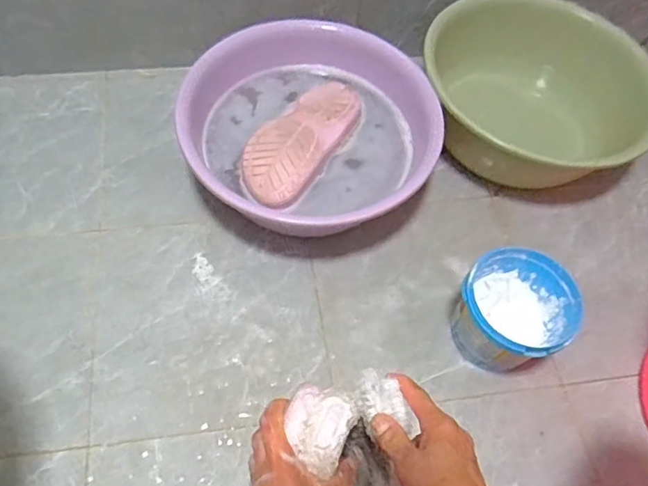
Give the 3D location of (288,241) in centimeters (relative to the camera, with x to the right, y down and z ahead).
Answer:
(-5.2, -0.3, 77.8)

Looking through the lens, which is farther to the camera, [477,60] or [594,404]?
[477,60]

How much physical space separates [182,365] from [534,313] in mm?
458

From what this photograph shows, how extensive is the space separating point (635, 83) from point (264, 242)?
0.600 meters

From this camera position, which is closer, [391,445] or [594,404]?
[391,445]

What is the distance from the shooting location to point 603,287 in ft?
2.541

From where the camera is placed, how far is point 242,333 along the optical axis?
27.78 inches

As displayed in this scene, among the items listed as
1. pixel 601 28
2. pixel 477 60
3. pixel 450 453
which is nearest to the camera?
pixel 450 453

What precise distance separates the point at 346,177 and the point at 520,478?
1.431ft

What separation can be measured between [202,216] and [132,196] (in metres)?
0.111

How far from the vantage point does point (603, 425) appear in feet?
2.280

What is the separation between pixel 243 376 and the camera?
0.678 metres

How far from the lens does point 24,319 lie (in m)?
0.679

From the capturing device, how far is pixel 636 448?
2.247ft

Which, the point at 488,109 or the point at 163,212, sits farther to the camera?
the point at 488,109

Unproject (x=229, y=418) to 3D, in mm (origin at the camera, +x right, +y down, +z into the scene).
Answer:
(-116, 215, 653)

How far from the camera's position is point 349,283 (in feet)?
2.453

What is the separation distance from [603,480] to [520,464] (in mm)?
99

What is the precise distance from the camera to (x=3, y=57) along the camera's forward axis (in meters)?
0.847

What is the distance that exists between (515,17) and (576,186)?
30.0 cm

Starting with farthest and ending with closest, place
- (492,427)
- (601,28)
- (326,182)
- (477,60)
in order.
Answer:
1. (477,60)
2. (601,28)
3. (326,182)
4. (492,427)

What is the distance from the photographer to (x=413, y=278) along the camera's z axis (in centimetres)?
77.0

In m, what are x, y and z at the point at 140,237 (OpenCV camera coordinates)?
(-0.263, -0.008, 0.759)
